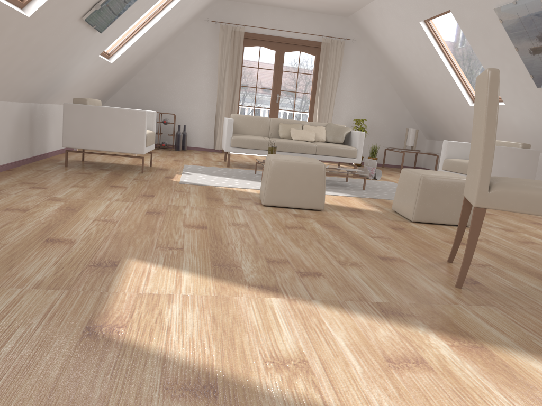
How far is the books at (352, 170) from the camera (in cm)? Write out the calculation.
Edge pixels: (337, 169), (363, 171)
Physical size ≈ 31.1 cm
Apparent size = √((363 − 337)² + (171 − 169)²) = 26 px
Focal length ≈ 470 px
Distance from the camera = focal length × physical size ÷ apparent size = 470 × 31.1 ÷ 26 = 562.2 cm
